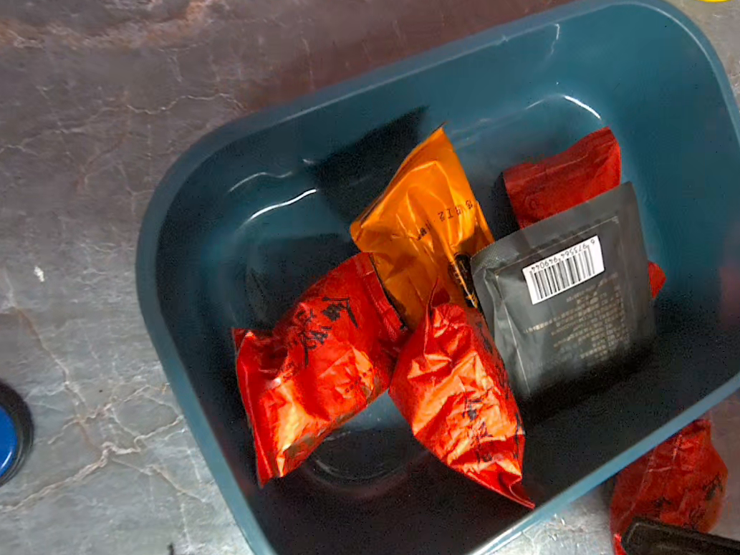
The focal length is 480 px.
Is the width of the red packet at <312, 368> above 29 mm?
Yes.

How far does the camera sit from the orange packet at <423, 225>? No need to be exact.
Its depth is about 198 mm.

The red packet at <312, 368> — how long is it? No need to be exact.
Approximately 68 mm.

